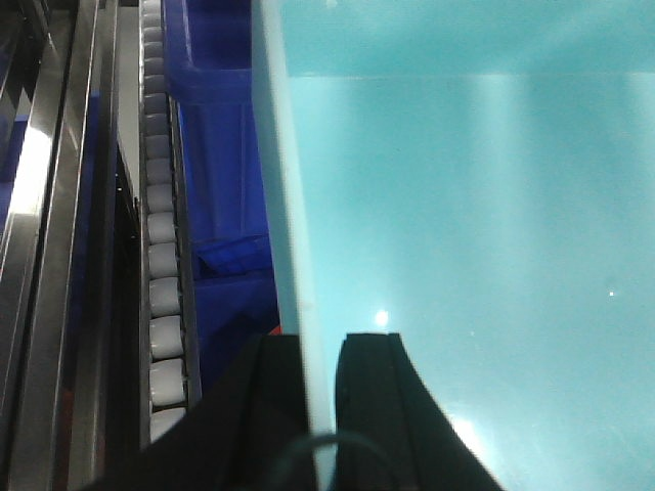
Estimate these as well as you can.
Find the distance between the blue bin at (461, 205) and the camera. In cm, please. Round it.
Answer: Estimated at 22 centimeters.
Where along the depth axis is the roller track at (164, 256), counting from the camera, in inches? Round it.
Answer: It's about 17 inches away.
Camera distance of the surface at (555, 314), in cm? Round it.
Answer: Approximately 22 centimeters.
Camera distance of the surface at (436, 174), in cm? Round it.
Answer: 22 centimeters or so.
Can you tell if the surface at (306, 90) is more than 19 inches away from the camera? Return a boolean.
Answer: false
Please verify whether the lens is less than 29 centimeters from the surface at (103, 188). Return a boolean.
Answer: false
